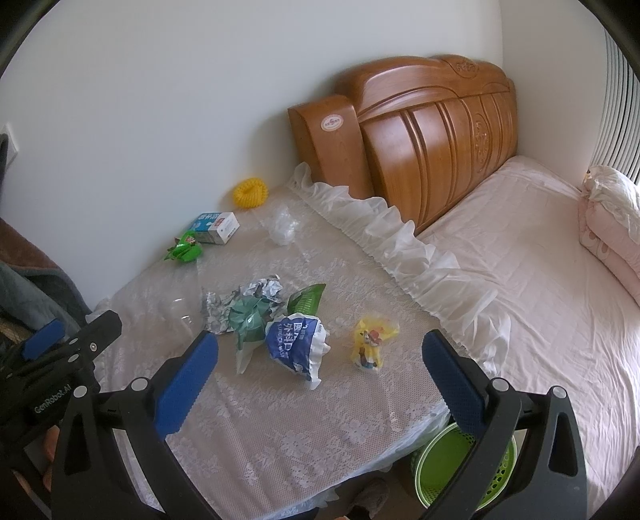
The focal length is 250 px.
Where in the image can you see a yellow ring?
[249,192]

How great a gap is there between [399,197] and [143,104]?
0.679 m

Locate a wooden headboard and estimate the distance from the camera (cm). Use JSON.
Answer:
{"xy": [432, 132], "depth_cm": 61.5}

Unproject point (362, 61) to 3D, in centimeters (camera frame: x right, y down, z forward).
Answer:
(12.0, -55.7, 50.5)

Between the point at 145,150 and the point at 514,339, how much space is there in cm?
103.7

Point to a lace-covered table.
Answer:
(320,420)

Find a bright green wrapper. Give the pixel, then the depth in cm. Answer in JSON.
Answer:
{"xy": [185, 249], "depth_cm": 47.0}

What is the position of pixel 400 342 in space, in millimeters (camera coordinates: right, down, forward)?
(103, 100, 293)

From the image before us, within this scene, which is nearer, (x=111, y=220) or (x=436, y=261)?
(x=436, y=261)

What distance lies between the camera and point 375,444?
8.63 inches

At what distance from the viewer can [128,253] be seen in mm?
478

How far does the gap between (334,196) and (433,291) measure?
0.952ft

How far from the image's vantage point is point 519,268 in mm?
644

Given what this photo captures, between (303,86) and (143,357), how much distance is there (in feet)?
2.224

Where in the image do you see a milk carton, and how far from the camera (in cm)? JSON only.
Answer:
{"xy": [217, 227], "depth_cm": 47.7}

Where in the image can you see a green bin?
(448,473)

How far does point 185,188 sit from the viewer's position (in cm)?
48.9

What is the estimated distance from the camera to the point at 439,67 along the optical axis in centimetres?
54.1

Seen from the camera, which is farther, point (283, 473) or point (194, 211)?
point (194, 211)

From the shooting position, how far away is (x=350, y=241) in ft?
1.377

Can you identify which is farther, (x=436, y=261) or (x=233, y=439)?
(x=436, y=261)

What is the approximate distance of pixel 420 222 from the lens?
770mm

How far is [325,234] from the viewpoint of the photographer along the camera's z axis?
445 mm
